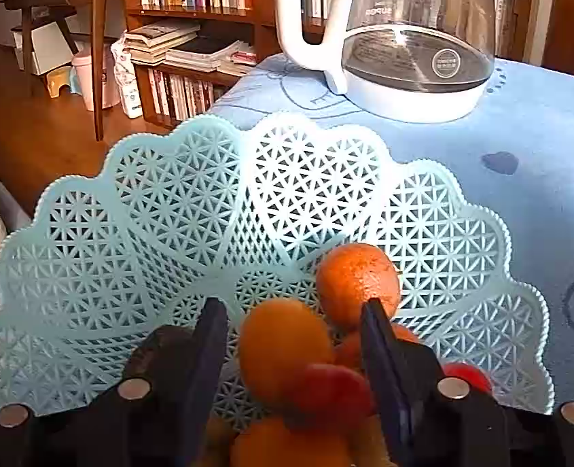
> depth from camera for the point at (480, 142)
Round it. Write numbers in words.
thirty centimetres
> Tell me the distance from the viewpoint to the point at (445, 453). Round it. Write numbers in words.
seven centimetres
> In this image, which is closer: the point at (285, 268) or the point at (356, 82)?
the point at (285, 268)
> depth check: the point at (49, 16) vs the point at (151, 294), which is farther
the point at (49, 16)
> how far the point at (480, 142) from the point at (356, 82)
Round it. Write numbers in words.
eleven centimetres
